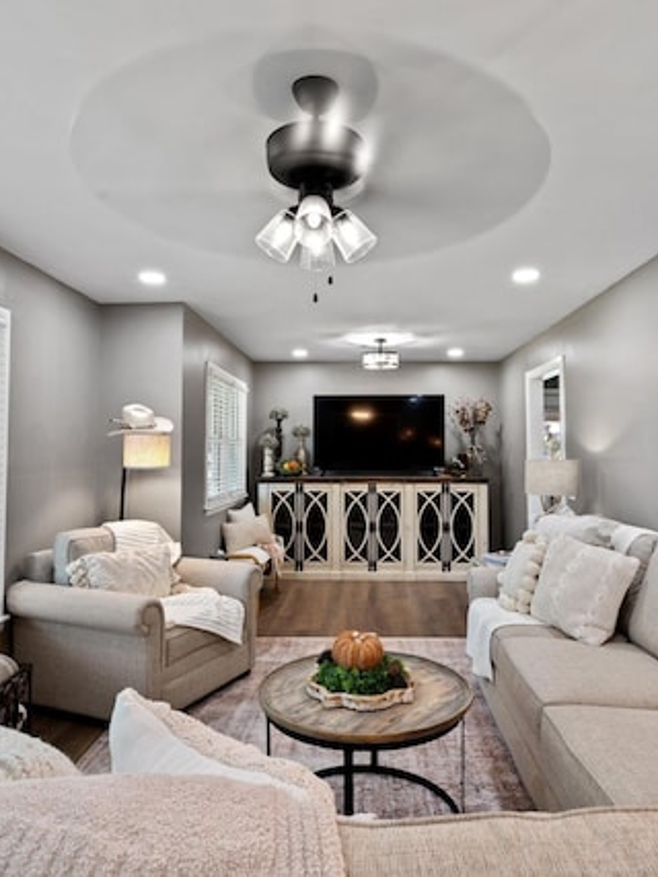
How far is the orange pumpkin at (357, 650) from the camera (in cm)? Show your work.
Endpoints: (330, 650), (385, 650)
Real size ≈ 19.5 cm
Size in the image = 385 − 330 = 55 px
Focal length ≈ 580 px
Depth = focal length × real size ÷ size in the image = 580 × 19.5 ÷ 55 = 205.6 cm
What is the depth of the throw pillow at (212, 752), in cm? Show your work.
Endpoints: (108, 751), (328, 786)
Real size ≈ 30.6 cm
Size in the image = √((328 − 108)² + (786 − 751)²) = 223 px
Depth = focal length × real size ÷ size in the image = 580 × 30.6 ÷ 223 = 79.6 cm
